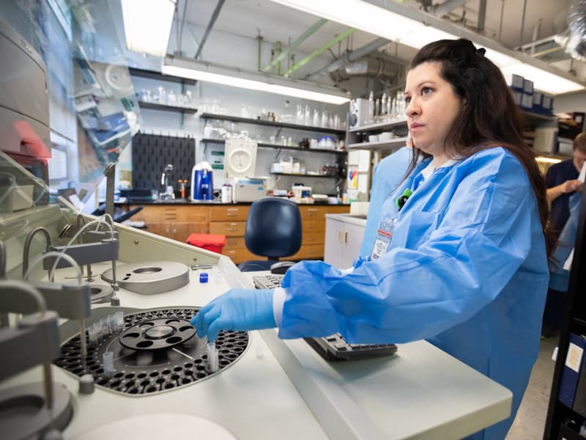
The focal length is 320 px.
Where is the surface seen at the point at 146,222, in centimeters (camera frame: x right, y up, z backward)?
(-161, -3, -353)

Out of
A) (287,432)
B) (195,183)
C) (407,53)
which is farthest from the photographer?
(407,53)

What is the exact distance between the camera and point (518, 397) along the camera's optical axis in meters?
0.91

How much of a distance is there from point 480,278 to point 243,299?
1.37 ft

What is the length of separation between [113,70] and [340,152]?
403 cm

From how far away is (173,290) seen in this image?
87 cm

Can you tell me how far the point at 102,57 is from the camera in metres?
1.90

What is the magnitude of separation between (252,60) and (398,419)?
212 inches

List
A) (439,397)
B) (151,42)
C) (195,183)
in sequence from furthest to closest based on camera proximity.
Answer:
(195,183) → (151,42) → (439,397)

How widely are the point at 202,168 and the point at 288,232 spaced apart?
7.26ft

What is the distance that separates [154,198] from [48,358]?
3.90 m

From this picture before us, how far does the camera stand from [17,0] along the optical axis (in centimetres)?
83

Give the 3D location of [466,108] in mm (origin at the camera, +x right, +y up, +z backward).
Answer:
(463, 297, -849)

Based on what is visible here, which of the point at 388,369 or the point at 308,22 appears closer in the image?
the point at 388,369

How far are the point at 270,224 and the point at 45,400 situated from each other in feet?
6.57

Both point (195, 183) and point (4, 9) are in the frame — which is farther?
point (195, 183)

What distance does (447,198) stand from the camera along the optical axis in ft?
2.57

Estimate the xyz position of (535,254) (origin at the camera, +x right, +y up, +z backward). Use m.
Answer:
(0.59, -0.08, -0.77)

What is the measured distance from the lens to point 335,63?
475 centimetres

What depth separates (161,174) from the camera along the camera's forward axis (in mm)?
4445

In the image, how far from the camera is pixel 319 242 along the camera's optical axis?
4516 mm

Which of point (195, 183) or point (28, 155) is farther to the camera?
point (195, 183)

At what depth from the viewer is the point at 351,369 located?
542mm
